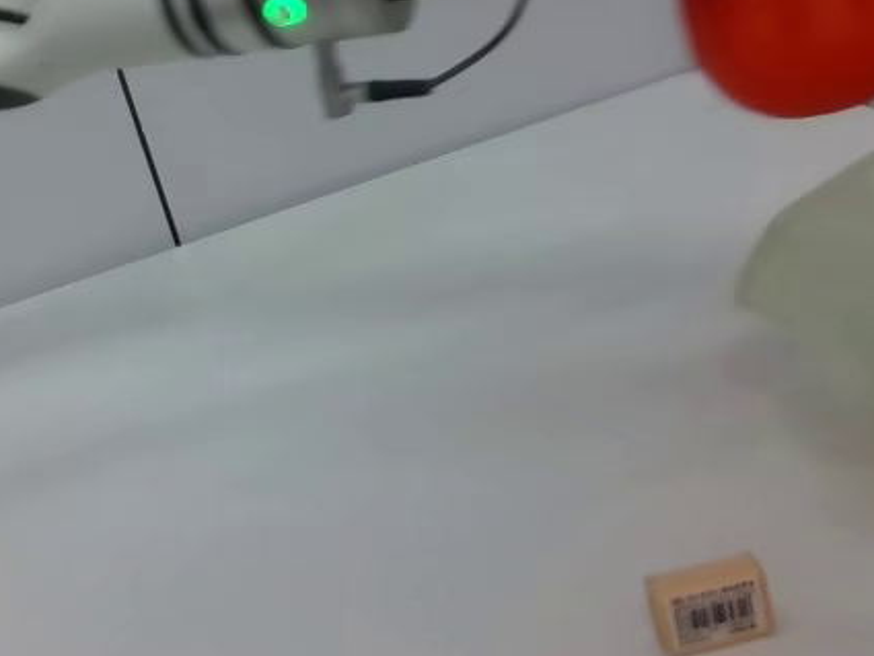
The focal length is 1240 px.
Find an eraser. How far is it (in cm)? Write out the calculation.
Position in the image: (714, 605)
Edge pixels: (652, 619), (768, 592)
Apparent size = √((768 - 652)² + (619 - 592)²) = 119 px
Physical size ≈ 3.3 cm
Distance from the camera = focal length × physical size / apparent size = 1240 × 3.3 / 119 = 34.4 cm
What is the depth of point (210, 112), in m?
0.837
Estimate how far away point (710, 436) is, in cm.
46.0
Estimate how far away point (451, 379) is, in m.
0.558
